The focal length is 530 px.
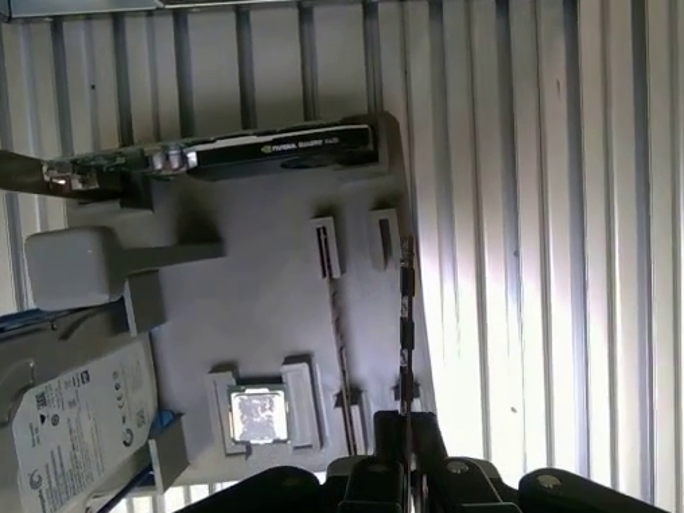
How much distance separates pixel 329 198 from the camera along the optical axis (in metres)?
0.322

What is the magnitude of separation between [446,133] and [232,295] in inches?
6.44

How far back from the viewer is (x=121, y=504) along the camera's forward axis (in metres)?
0.355

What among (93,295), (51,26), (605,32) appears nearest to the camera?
(93,295)

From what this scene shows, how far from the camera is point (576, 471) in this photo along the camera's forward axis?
0.328 meters

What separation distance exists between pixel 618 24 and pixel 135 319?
1.074 feet

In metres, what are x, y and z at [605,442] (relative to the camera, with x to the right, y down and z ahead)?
(0.167, 0.118, 0.325)

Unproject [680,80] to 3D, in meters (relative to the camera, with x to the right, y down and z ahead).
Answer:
(0.201, -0.105, 0.305)

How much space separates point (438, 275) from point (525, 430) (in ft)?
0.372

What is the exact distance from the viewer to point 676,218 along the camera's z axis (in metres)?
0.312

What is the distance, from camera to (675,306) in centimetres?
31.5

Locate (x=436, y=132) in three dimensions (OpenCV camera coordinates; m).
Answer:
(0.057, -0.075, 0.319)

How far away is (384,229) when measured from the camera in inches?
12.23

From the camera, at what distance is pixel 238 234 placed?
0.329m

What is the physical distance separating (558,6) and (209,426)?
1.093 ft

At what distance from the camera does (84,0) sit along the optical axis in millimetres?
324

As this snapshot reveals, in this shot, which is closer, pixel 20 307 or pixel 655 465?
pixel 655 465

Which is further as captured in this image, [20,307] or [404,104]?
[20,307]

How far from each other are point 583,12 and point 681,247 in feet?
0.501

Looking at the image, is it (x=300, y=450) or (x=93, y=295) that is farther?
(x=300, y=450)

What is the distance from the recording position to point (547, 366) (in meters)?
0.324

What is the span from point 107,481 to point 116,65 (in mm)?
242

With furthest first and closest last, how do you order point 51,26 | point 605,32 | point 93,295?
point 51,26 > point 605,32 > point 93,295
